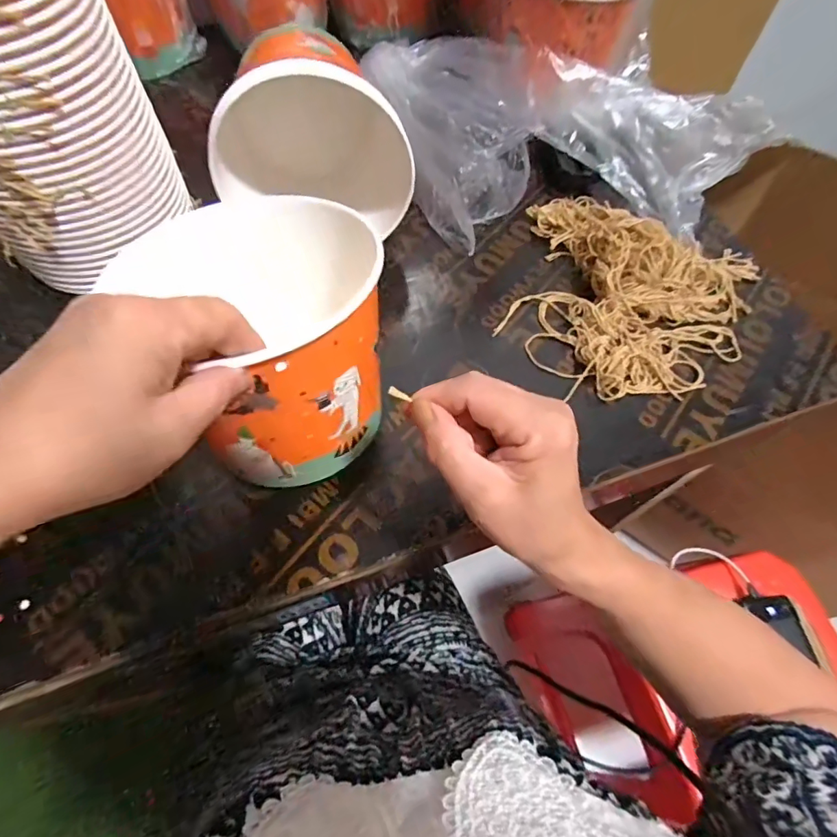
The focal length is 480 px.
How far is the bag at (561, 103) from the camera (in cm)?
54.4
